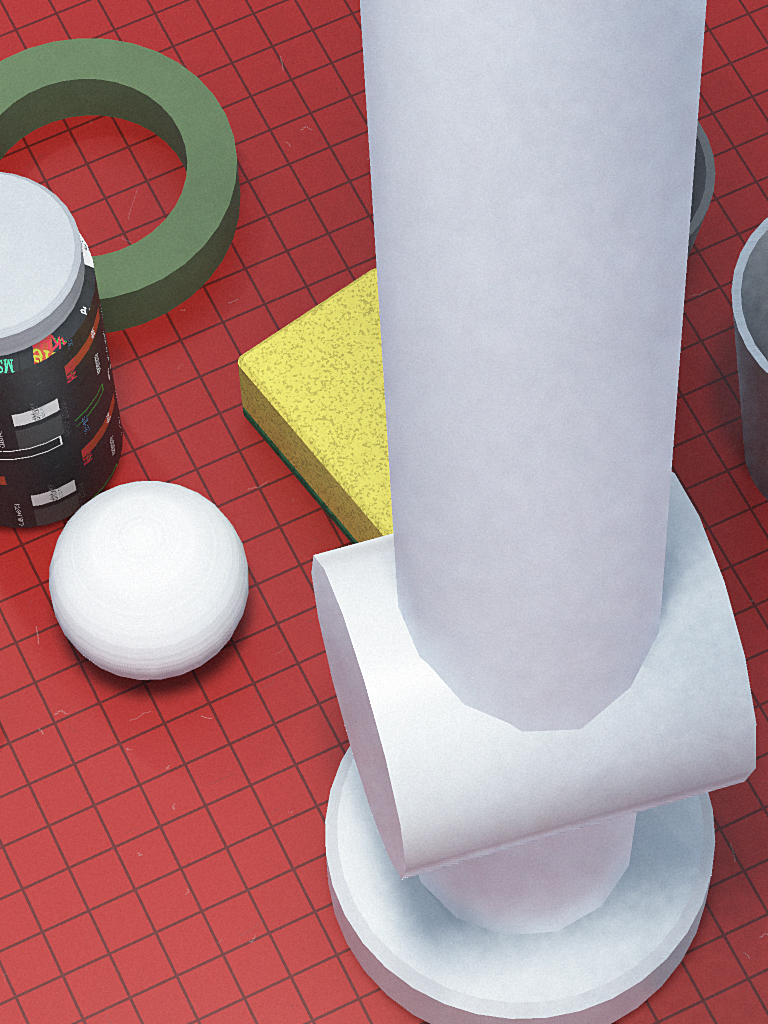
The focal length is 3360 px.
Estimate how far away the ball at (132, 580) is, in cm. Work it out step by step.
Actual size ≈ 6.6 cm
Edge pixels: (49, 580), (248, 580)
Size in the image = 248 − 49 = 199 px
Distance from the camera = focal length × actual size / size in the image = 3360 × 6.6 / 199 = 111.4 cm
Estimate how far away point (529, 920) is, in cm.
105.4
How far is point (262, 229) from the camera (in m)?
1.22
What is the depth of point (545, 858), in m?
1.01
